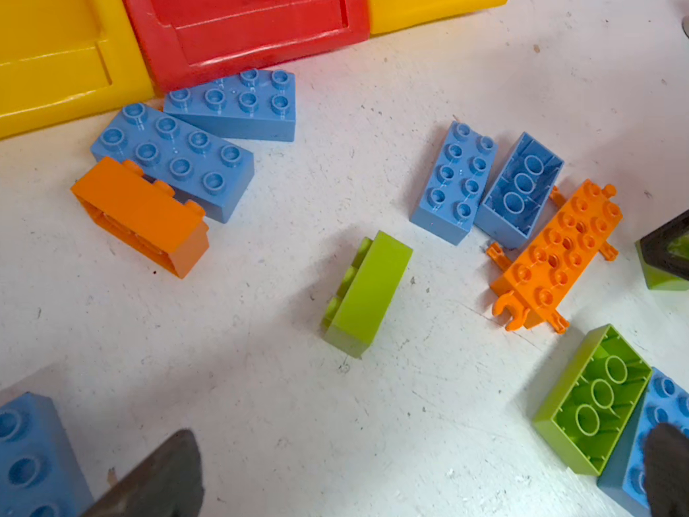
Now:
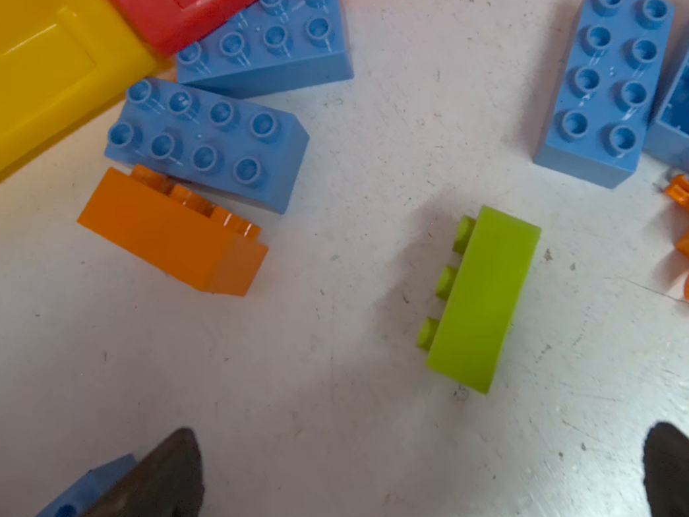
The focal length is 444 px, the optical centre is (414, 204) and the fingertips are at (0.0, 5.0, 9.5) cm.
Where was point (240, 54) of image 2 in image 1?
[219, 105]
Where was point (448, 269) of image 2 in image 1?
[349, 273]
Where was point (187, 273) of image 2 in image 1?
[160, 241]
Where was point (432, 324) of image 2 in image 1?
[332, 311]
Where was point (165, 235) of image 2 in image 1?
[148, 211]
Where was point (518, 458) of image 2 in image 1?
[379, 415]
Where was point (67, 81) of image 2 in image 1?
[81, 88]
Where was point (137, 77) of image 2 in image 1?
[134, 100]
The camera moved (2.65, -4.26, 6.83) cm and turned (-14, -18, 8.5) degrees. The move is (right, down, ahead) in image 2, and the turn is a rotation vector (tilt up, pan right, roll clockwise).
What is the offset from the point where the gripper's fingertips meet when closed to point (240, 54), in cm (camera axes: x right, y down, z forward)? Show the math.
Same point in image 1: (219, 105)
Lens distortion: small
With the camera's turn undone = (219, 105) rotated by (14, 18, -8.5) degrees = (341, 17)
Parallax in x = 341 - 240 = 101 px
Pixels from centre = 341 - 414 = -73 px
Depth = (focal length × move right - pixels from centre × move ahead) / parallax = (444 × 2.65 - (-73) × 6.83) / 101 = (1176.6 - (-498.59)) / 101 = 1675.19 / 101 = 16.6 cm
Right of the camera ≈ -6.5 cm
Down from the camera ≈ -5.3 cm
From the fingertips = (right, down, depth) - fingertips = (-6.5, -5.3, 16.6) - (0.0, 5.0, 9.5) = (-6.5, -10.3, 7.1) cm
Would the fingertips close on that exact spot? no
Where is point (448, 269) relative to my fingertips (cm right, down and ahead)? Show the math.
Same point in image 1: (349, 273)
Lens distortion: small
With the camera's turn undone = (349, 273) rotated by (14, 18, -8.5) degrees = (493, 162)
Parallax in y = 162 - 269 = -107 px
Pixels from centre = 162 - 204 = -42 px
Depth = (focal length × move down - pixels from centre × move ahead) / parallax = (444 × (-4.26) - (-42) × 6.83) / (-107) = (-1891.44 - (-286.86)) / (-107) = -1604.58 / (-107) = 15.0 cm
Right of the camera ≈ 1.2 cm
Down from the camera ≈ 2.0 cm
From the fingertips = (right, down, depth) - fingertips = (1.2, 2.0, 15.0) - (0.0, 5.0, 9.5) = (1.2, -3.0, 5.5) cm
Would the fingertips close on that exact spot? no
